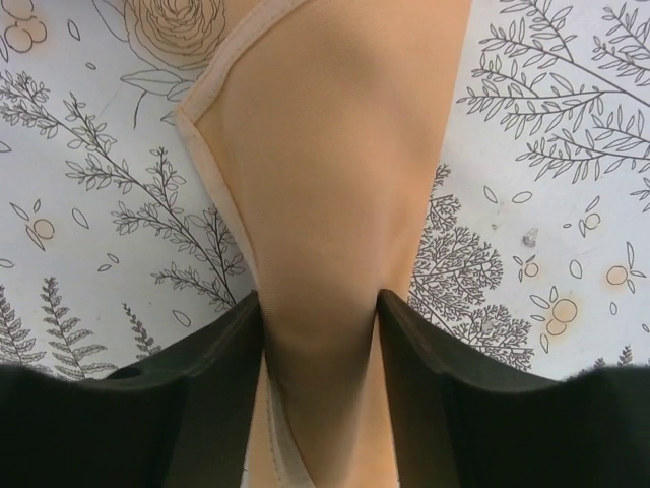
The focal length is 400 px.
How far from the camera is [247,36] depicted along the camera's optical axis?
11.3 centimetres

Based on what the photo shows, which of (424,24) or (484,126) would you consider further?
(484,126)

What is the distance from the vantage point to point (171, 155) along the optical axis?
13.8cm

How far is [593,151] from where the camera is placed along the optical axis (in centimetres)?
14.3

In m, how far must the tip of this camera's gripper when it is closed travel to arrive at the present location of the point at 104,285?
0.083

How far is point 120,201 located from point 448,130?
119mm

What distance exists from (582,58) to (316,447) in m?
0.162

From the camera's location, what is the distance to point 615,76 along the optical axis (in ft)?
0.446

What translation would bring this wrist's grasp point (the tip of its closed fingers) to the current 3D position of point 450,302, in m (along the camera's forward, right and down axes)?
(0.009, 0.051, 0.002)

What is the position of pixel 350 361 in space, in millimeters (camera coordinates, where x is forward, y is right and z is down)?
(132, 8, 37)

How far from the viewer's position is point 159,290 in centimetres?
15.2

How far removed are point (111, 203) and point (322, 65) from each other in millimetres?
89

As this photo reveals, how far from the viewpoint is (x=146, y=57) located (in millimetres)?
129

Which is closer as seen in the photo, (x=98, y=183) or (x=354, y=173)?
(x=354, y=173)

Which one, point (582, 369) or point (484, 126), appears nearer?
point (484, 126)

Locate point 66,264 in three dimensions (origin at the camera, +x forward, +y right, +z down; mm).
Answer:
(148, -97, 6)

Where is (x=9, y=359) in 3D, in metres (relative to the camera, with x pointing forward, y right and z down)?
(0.158, -0.126, 0.044)

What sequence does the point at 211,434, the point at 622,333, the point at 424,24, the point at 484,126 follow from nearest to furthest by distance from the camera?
the point at 211,434 < the point at 424,24 < the point at 484,126 < the point at 622,333

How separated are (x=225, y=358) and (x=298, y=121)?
0.067 m

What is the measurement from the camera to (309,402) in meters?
0.134

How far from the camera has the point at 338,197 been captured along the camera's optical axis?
0.387 feet

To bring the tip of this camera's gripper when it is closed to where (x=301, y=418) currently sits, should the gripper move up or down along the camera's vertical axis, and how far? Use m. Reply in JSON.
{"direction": "down", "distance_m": 0.039}

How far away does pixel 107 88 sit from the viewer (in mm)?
131

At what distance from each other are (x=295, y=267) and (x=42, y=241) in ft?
0.320

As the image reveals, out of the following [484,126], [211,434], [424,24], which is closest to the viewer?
[211,434]

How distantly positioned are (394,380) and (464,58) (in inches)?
4.19

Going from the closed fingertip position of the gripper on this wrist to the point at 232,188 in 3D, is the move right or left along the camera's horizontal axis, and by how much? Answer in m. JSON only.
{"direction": "left", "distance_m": 0.030}
